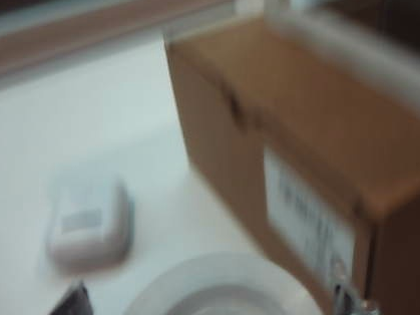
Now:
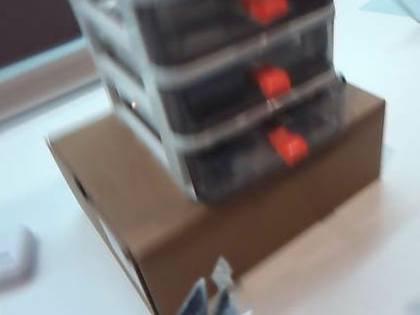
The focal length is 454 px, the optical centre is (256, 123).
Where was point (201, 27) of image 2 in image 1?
out of view
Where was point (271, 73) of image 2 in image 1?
out of view
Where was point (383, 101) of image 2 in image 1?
out of view
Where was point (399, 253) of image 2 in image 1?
out of view
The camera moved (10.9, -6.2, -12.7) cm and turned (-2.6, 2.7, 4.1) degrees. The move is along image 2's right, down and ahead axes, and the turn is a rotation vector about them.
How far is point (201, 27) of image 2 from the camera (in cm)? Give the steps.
Match in image 1: out of view, so can't triangulate
Estimated depth: about 24.3 cm
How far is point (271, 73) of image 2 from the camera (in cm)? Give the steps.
Match in image 1: out of view, so can't triangulate
Estimated depth: about 28.3 cm
